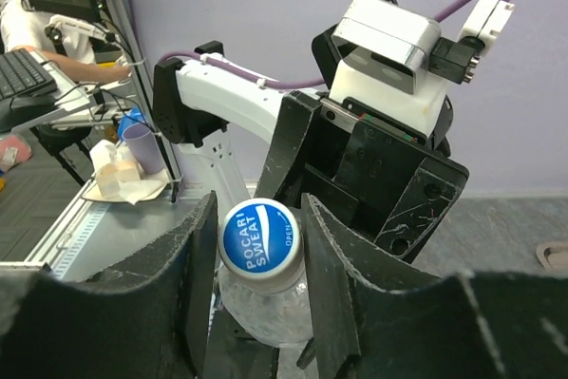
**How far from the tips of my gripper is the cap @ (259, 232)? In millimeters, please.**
I'd put it at 22 millimeters.

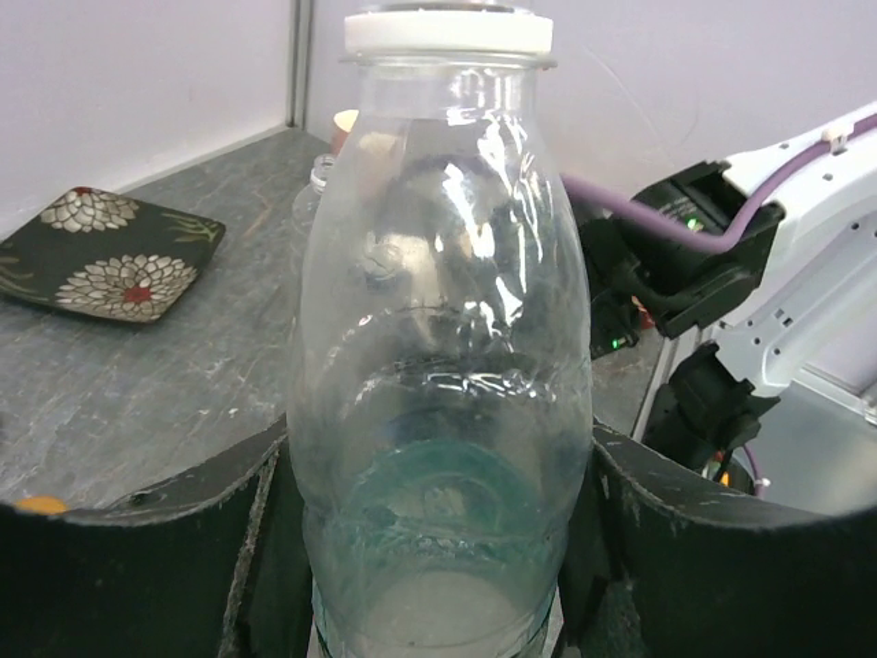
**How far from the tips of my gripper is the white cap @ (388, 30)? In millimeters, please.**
I'd put it at 98 millimeters.

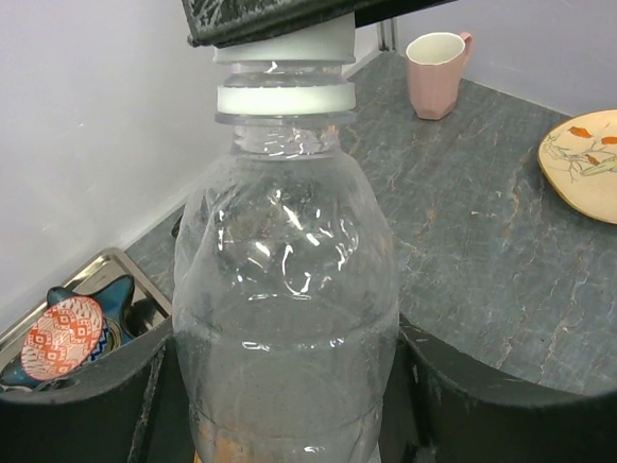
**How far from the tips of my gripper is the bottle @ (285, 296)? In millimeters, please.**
I'd put it at 66 millimeters.

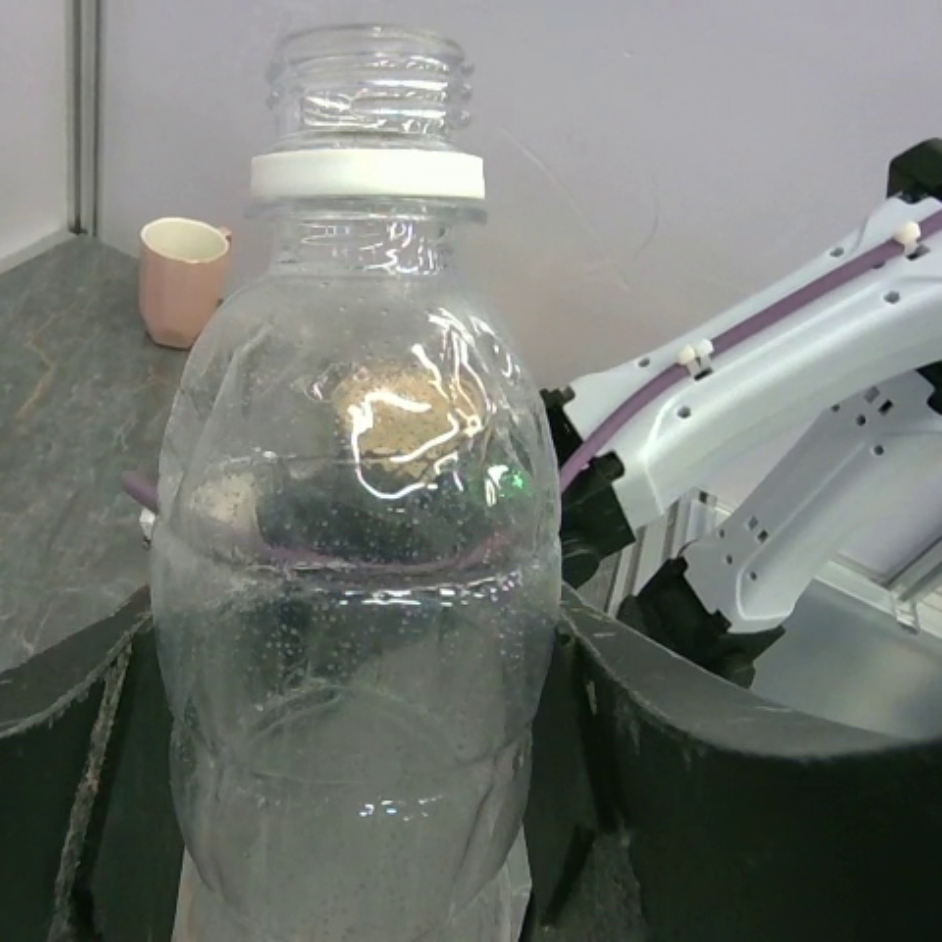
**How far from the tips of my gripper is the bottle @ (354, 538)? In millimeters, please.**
I'd put it at 68 millimeters.

